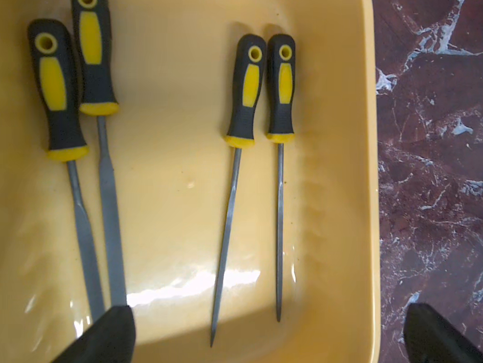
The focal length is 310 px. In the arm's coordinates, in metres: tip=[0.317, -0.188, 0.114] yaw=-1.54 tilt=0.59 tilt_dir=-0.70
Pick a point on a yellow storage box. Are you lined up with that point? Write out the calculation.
Yellow storage box: at (352, 109)
Where the gripper would land: (204, 229)
Error right in the image ≈ 0.064 m
Error up in the image ≈ 0.065 m
Image right, in the arm's axes = (cos(yaw), sin(yaw)) = (cos(-1.54), sin(-1.54)) = (0.031, -1.000)
Image up, in the arm's axes = (-sin(yaw), cos(yaw)) = (1.000, 0.031)
Move = error right × image right + error up × image up = 0.064 × (0.031, -1.000) + 0.065 × (1.000, 0.031) = (0.067, -0.062) m
Goal = tip + move = (0.317, -0.188) + (0.067, -0.062) = (0.384, -0.250) m
Length of the move = √(0.067² + (-0.062)²) = 0.091 m
Lined up (within 0.02 m)? 0.091 ≥ 0.02, so no
